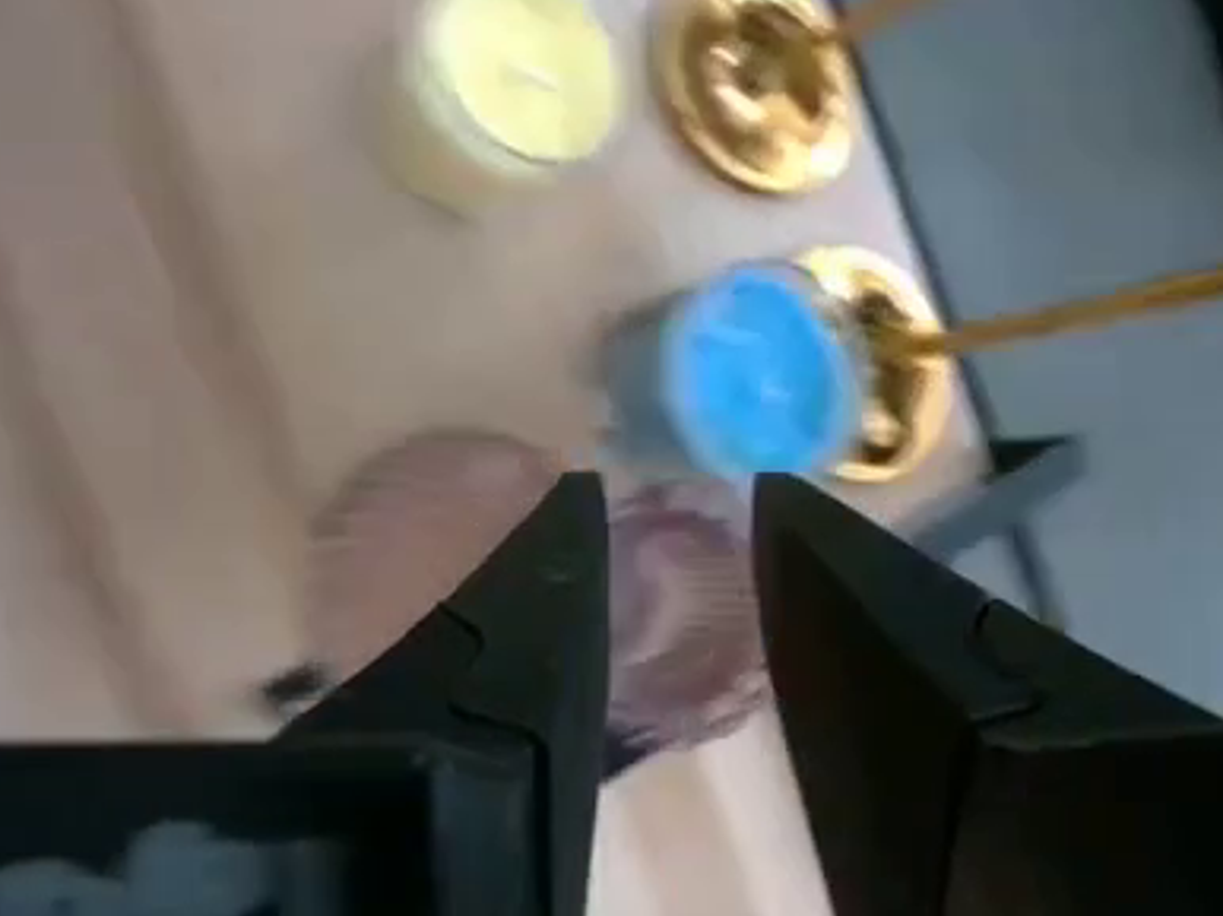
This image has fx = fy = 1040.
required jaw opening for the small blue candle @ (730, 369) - 0.059 m
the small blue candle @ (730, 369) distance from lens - 0.233 m
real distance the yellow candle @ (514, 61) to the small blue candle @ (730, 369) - 0.082 m
